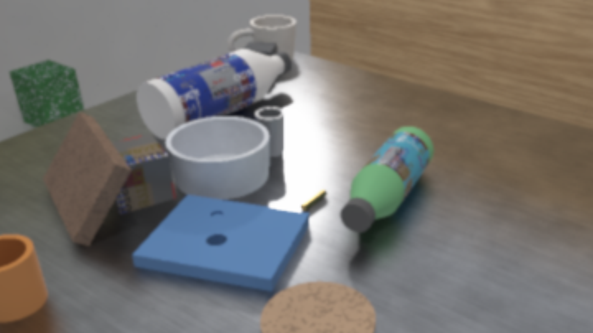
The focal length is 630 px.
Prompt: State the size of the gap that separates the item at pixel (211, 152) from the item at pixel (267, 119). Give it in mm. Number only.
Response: 7

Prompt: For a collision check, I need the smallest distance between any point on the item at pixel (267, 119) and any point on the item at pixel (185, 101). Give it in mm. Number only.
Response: 78

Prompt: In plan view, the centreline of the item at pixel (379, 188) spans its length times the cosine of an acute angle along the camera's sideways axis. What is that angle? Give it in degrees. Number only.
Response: 62

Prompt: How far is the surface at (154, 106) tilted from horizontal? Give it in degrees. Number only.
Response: 90

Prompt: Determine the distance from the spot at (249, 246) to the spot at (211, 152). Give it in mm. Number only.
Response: 202

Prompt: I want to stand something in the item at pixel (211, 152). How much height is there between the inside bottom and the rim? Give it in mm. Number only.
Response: 43

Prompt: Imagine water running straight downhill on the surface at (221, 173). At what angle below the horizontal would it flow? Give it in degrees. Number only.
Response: 87

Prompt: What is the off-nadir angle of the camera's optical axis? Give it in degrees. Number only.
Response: 61

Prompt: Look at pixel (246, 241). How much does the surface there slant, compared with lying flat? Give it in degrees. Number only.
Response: 0

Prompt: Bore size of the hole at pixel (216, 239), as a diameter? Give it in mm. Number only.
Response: 19

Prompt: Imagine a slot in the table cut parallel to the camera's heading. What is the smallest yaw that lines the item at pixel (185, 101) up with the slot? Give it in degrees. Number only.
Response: 43

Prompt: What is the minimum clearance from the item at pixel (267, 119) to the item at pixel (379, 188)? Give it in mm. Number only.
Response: 120

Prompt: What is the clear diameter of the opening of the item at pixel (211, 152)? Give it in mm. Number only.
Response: 97

